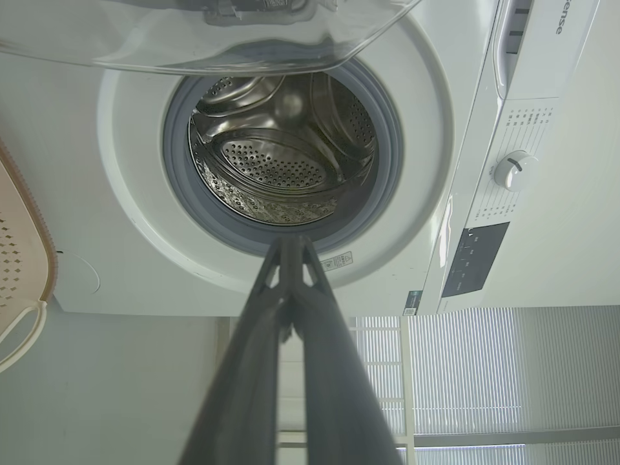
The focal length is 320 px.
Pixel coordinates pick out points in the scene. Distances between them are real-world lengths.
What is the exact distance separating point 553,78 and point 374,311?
0.448 meters

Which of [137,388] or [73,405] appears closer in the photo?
[73,405]

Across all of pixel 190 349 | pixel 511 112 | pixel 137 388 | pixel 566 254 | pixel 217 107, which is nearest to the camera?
pixel 511 112

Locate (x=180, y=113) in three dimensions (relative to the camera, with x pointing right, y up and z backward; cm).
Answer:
(-17.5, 16.0, -41.8)

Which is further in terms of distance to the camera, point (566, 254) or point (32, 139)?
point (566, 254)

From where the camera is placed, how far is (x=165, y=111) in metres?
0.414

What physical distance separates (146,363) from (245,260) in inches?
27.98

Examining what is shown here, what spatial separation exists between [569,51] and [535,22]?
0.066 meters

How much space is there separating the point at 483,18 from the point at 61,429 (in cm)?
101.9

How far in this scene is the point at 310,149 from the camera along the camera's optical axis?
2.782ft

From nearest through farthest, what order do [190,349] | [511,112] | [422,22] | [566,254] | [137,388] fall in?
[422,22] < [511,112] < [566,254] < [137,388] < [190,349]

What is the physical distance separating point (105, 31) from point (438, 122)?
0.420 metres

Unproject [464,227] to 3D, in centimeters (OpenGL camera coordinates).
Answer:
(24.5, 0.8, -51.3)

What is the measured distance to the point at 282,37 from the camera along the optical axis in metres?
0.366

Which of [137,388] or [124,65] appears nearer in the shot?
[124,65]

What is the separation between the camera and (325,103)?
75.4 centimetres

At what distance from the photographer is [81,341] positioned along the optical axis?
707 mm

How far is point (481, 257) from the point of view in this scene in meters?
0.559

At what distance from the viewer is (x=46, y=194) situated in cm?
46.4

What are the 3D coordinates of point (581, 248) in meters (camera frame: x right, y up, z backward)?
(0.502, -0.030, -0.585)

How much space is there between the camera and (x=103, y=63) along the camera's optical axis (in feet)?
1.197

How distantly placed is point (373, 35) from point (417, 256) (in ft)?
1.111

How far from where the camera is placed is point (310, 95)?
754mm
